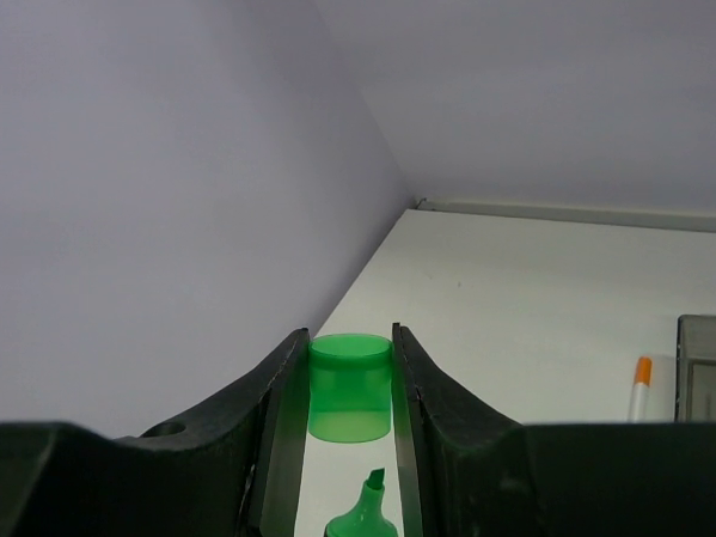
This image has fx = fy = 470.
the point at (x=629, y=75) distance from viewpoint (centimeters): 48.7
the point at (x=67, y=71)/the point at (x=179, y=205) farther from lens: point at (x=179, y=205)
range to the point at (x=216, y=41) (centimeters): 56.8
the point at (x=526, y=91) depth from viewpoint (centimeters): 57.0
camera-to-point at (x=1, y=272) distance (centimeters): 45.2
